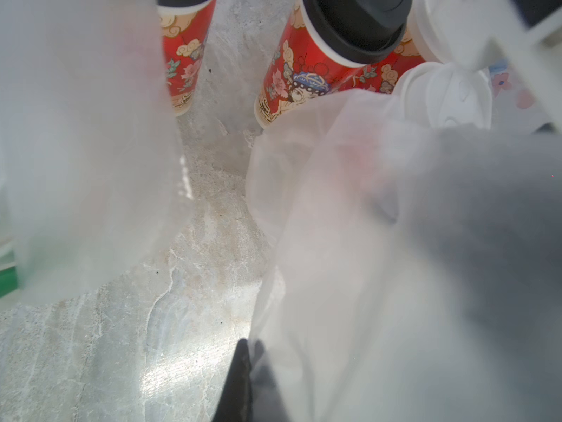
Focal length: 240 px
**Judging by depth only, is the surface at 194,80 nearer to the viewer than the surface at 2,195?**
nope

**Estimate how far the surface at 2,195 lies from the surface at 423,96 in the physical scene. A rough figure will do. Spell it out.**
two hundred forty-eight millimetres

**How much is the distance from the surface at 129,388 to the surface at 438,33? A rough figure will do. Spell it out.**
four hundred thirty-three millimetres

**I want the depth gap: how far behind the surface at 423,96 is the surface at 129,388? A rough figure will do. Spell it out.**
forty-six millimetres

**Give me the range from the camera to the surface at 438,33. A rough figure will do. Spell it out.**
two hundred sixteen millimetres

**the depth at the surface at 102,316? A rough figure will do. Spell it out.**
two hundred twenty-nine millimetres

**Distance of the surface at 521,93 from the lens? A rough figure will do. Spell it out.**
five hundred sixty-eight millimetres

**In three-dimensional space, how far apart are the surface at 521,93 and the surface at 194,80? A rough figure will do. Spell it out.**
six hundred ninety millimetres

